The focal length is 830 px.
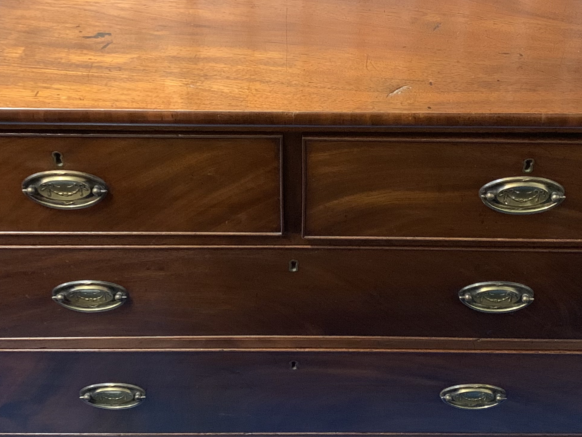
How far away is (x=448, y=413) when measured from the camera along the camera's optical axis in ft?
4.08

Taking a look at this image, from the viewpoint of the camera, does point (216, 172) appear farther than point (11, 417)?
No

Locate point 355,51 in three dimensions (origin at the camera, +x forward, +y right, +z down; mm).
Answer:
(919, 72, -185)

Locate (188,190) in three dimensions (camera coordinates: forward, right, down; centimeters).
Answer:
(95, -12, -3)

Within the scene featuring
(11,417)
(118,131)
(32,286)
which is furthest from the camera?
(11,417)

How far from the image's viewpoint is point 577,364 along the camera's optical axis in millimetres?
1164

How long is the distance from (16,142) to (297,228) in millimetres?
333

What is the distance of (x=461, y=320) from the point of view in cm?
111

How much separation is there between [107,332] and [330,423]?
369mm

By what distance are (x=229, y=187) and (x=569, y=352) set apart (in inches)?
21.1

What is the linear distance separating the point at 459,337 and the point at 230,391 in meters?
0.33

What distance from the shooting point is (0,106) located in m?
0.84

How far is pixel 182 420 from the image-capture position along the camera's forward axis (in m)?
1.26

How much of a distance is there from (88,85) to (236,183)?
0.19m

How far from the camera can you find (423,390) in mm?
1209

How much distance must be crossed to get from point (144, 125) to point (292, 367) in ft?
1.50

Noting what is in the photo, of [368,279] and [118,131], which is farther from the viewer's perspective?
[368,279]

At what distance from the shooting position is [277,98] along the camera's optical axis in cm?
86

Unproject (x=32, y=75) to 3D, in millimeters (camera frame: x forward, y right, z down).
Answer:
(880, -275, -152)

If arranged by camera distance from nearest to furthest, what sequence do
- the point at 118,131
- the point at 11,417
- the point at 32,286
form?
the point at 118,131
the point at 32,286
the point at 11,417

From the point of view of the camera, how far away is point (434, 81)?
0.88m

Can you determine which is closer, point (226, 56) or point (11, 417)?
point (226, 56)

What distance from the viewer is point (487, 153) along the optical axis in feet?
2.98
